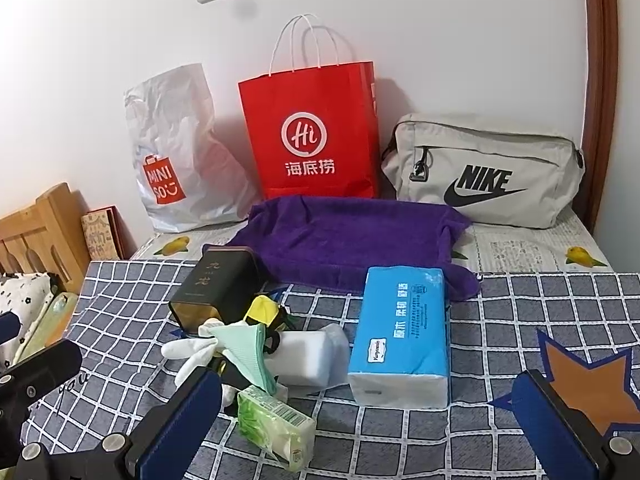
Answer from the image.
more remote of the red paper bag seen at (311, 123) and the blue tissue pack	The red paper bag
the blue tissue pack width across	3 inches
